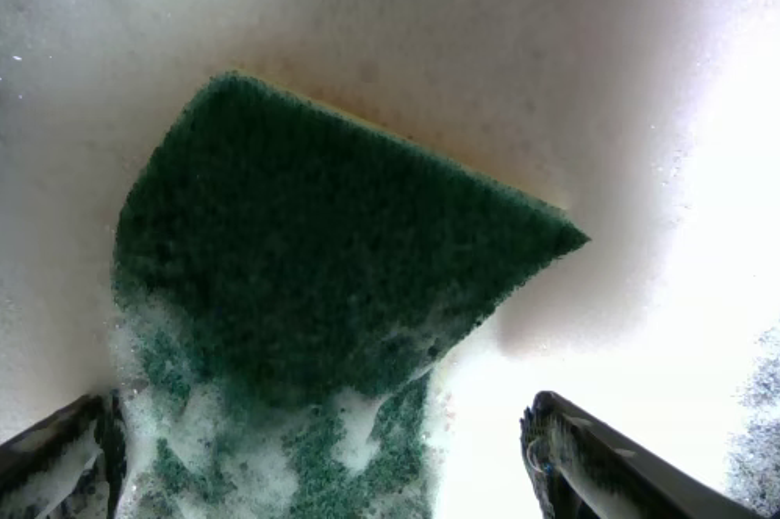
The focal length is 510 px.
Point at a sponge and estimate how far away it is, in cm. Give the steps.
Position in the image: (327, 247)
Edges: (156, 396), (414, 145)
Size in pixels = √((414 - 156)² + (396 - 145)²) = 360 px
Real size ≈ 6.4 cm
Distance from the camera = focal length × real size / size in pixels = 510 × 6.4 / 360 = 9.1 cm
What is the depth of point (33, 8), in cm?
7.2
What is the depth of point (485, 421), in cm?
10.8
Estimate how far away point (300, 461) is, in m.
0.10
